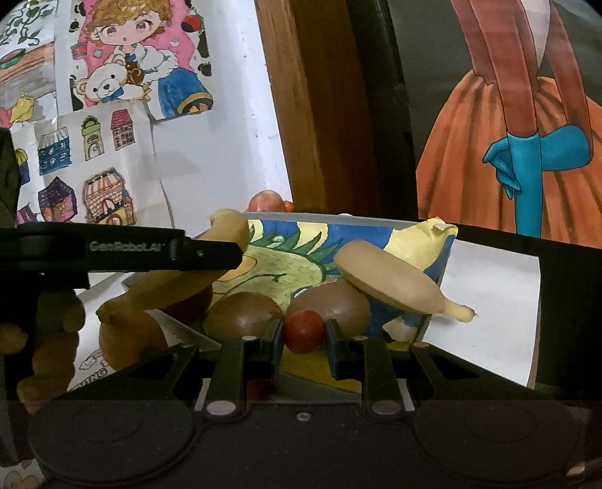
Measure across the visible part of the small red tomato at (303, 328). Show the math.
Actual span ≈ 2.1 cm
Edges: (300, 311), (308, 353)
Span in the image = √((308 − 300)² + (353 − 311)²) = 43 px
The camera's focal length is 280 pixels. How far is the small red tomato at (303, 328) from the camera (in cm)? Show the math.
Depth = focal length × actual span / span in the image = 280 × 2.1 / 43 = 13.7 cm
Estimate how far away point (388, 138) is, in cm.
58.3
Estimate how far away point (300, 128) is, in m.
0.463
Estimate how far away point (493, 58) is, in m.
0.345
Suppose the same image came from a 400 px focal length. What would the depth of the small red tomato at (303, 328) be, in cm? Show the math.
Depth = focal length × actual span / span in the image = 400 × 2.1 / 43 = 19.5 cm
